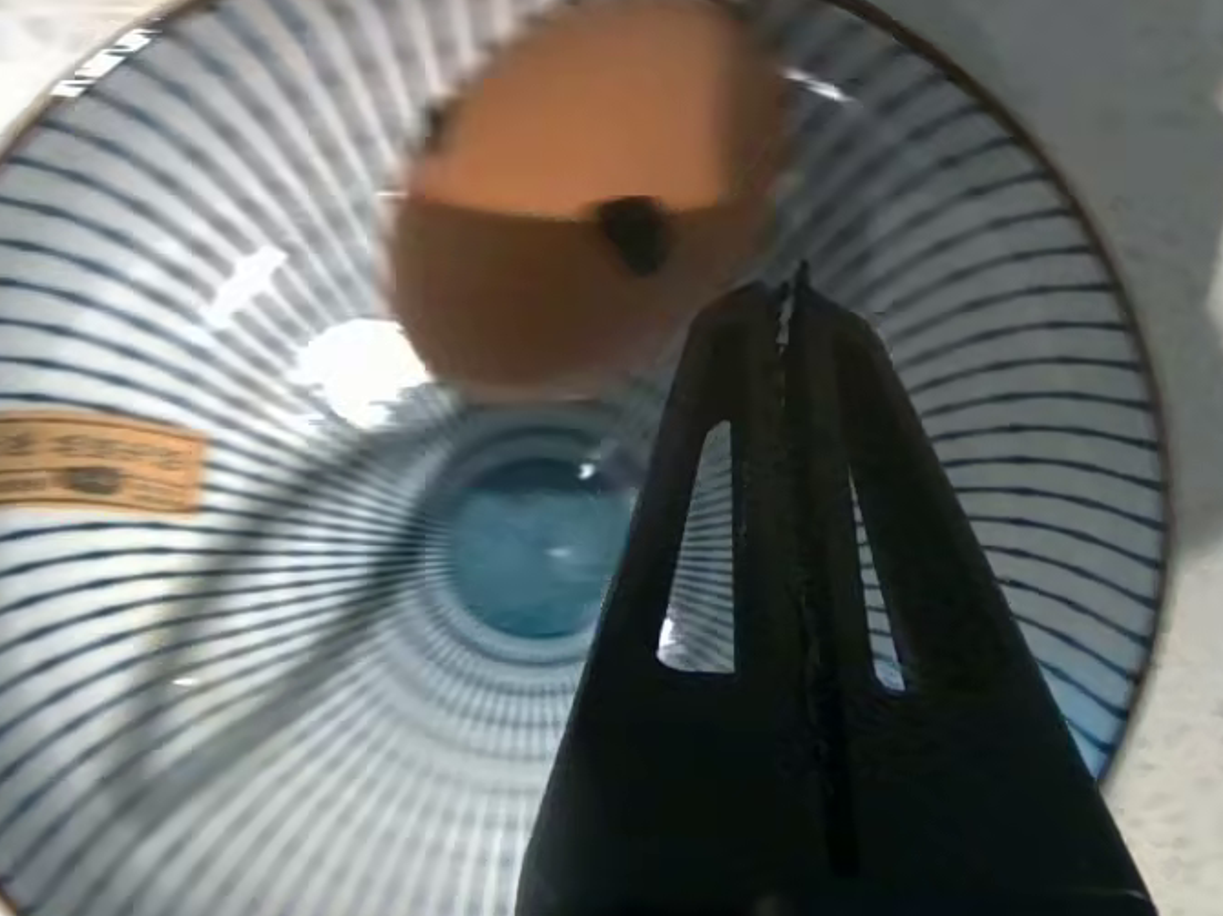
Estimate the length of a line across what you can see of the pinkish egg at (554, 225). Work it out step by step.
Actual span ≈ 6.8 cm
Opposite edges: (419, 357), (756, 30)
Span in the image = √((756 − 419)² + (357 − 30)²) = 470 px
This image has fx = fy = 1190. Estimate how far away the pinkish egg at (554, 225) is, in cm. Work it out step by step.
Depth = focal length × actual span / span in the image = 1190 × 6.8 / 470 = 17.2 cm
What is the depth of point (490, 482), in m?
0.188
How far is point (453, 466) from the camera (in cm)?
18.7
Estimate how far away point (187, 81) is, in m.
0.165
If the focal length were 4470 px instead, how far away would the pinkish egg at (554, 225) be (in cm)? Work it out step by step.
Depth = focal length × actual span / span in the image = 4470 × 6.8 / 470 = 64.7 cm
